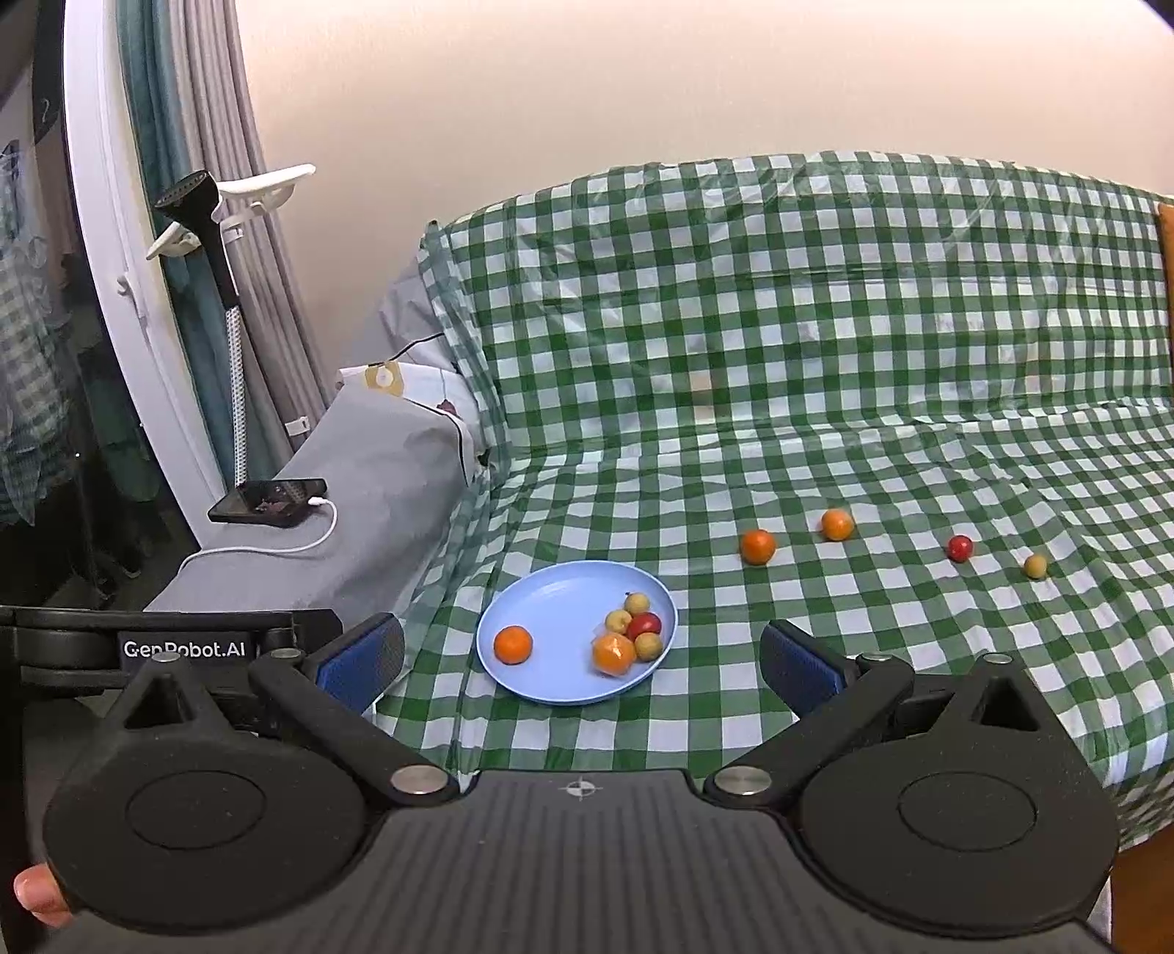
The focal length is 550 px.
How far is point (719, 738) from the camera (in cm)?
40.0
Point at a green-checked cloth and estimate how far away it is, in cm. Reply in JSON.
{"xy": [695, 356], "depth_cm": 81.4}
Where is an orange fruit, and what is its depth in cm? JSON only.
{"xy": [511, 643], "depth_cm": 50.4}
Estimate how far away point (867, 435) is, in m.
0.73
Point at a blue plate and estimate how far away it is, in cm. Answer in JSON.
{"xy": [564, 601], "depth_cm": 57.5}
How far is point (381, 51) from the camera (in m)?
0.80
